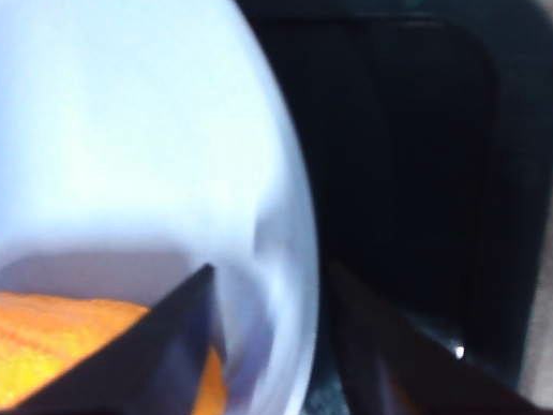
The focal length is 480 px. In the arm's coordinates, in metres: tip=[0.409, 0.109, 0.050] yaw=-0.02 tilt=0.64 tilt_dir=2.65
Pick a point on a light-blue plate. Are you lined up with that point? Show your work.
Light-blue plate: at (78, 121)
Spot straight below the gripper: (272, 277)
Gap right in the picture ≈ -0.065 m
Gap up in the picture ≈ 0.039 m
Picture right, in the arm's axes = (cos(yaw), sin(yaw)) = (cos(-0.02), sin(-0.02)) = (1.000, -0.020)
Picture up, in the arm's axes = (-sin(yaw), cos(yaw)) = (0.020, 1.000)
Move = gap right * picture right + gap up * picture up = -0.065 * (1.000, -0.020) + 0.039 * (0.020, 1.000) = (-0.064, 0.040) m
New position = tip + move = (0.409, 0.109) + (-0.064, 0.040) = (0.345, 0.149) m
Length of the move = sqrt((-0.064)^2 + 0.040^2) = 0.075 m
Lined up (within 0.02 m)? 0.075 >= 0.02, so no
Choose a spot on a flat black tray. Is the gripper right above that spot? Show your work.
Flat black tray: at (421, 173)
Spot straight below the gripper: (272, 277)
Gap right in the picture ≈ 0.032 m
Gap up in the picture ≈ 0.029 m
Picture right, in the arm's axes = (cos(yaw), sin(yaw)) = (cos(-0.02), sin(-0.02)) = (1.000, -0.020)
Picture up, in the arm's axes = (-sin(yaw), cos(yaw)) = (0.020, 1.000)
Move = gap right * picture right + gap up * picture up = 0.032 * (1.000, -0.020) + 0.029 * (0.020, 1.000) = (0.033, 0.028) m
New position = tip + move = (0.409, 0.109) + (0.033, 0.028) = (0.442, 0.137) m
Length of the move = sqrt(0.033^2 + 0.028^2) = 0.043 m
Lined up (within 0.02 m)? 0.043 >= 0.02, so no
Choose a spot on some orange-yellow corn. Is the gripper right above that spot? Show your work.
Orange-yellow corn: at (47, 344)
Spot straight below the gripper: (272, 277)
Gap right in the picture ≈ -0.050 m
Gap up in the picture ≈ -0.019 m
Picture right, in the arm's axes = (cos(yaw), sin(yaw)) = (cos(-0.02), sin(-0.02)) = (1.000, -0.020)
Picture up, in the arm's axes = (-sin(yaw), cos(yaw)) = (0.020, 1.000)
Move = gap right * picture right + gap up * picture up = -0.050 * (1.000, -0.020) + (-0.019) * (0.020, 1.000) = (-0.050, -0.018) m
New position = tip + move = (0.409, 0.109) + (-0.050, -0.018) = (0.359, 0.091) m
Length of the move = sqrt((-0.050)^2 + (-0.018)^2) = 0.053 m
Lined up (within 0.02 m)? 0.053 >= 0.02, so no
